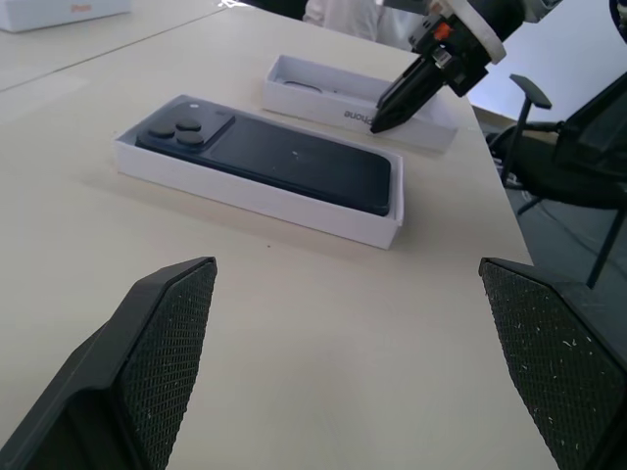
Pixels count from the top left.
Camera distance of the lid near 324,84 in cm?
44.1 cm
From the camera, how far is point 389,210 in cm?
24.0 cm
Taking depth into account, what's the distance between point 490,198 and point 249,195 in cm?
23.0 cm
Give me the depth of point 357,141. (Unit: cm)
36.8 cm
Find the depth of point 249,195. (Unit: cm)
22.8 cm
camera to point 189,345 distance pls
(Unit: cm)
8.2 cm
